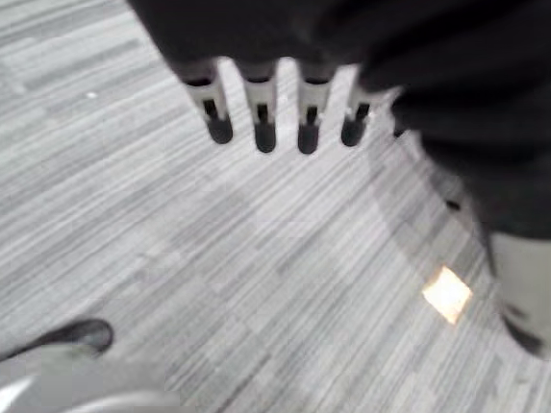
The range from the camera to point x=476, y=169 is 0.080 m.
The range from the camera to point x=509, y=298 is 0.107 m.
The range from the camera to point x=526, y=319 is 0.106 m.
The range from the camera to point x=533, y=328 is 0.106 m.
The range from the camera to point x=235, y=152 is 0.595 m.
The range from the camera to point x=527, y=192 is 0.076 m.
